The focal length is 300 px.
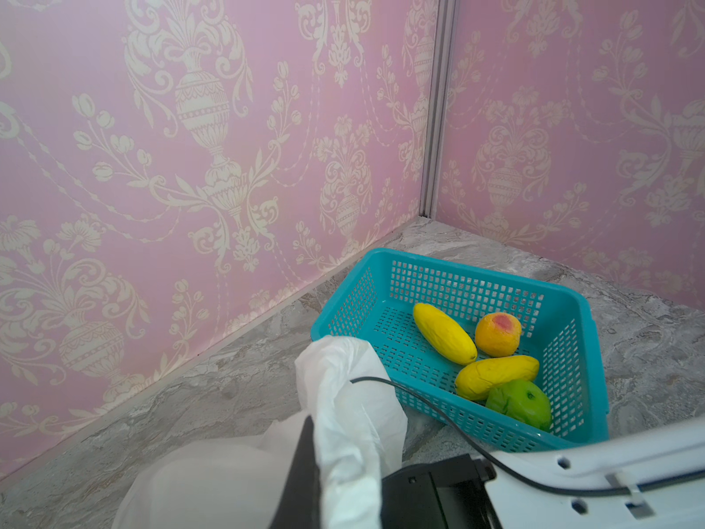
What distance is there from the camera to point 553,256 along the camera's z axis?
82.0 centimetres

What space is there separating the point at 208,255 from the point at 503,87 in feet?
2.47

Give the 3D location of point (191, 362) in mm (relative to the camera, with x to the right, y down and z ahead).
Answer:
(-317, 180, 554)

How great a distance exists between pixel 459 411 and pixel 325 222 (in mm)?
468

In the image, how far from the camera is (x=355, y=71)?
24.62 inches

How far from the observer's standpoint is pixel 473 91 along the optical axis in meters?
0.78

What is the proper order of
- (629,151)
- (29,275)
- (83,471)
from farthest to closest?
(629,151) > (83,471) > (29,275)

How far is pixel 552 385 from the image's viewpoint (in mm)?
462

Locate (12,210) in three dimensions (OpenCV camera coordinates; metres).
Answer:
(-0.420, -0.063, 0.324)

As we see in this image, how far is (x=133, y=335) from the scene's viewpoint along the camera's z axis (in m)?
0.48

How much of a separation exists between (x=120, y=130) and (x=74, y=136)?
0.172 ft

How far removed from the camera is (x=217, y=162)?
19.15 inches

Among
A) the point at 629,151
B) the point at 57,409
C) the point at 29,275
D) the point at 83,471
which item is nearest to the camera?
the point at 29,275

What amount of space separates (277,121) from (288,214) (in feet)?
0.58

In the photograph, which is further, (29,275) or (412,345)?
(412,345)

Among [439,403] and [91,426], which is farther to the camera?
[91,426]

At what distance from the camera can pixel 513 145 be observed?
0.77 metres

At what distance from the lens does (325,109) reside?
0.60 metres

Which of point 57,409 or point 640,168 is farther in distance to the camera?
point 640,168

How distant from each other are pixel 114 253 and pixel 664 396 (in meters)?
0.84

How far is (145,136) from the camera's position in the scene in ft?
1.31

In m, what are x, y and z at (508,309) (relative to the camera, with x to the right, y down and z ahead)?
(0.277, 0.075, 0.567)

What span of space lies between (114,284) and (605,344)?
824mm
